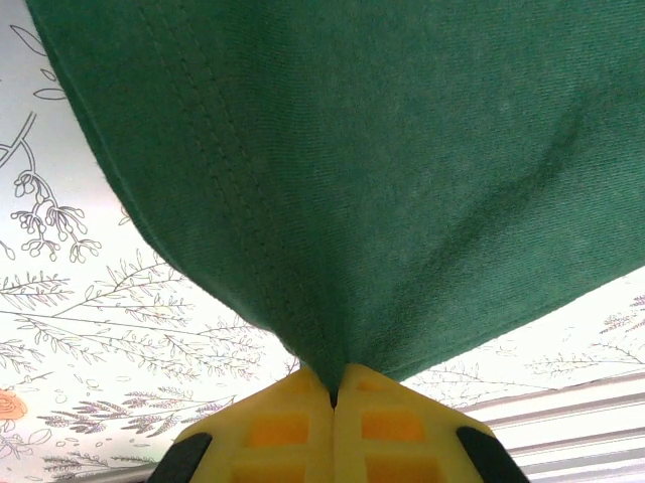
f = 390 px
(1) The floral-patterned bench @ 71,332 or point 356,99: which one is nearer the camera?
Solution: point 356,99
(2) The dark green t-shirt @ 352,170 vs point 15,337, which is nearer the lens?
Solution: dark green t-shirt @ 352,170
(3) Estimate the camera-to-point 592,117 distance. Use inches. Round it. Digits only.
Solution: 5
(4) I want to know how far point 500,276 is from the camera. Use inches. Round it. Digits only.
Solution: 5
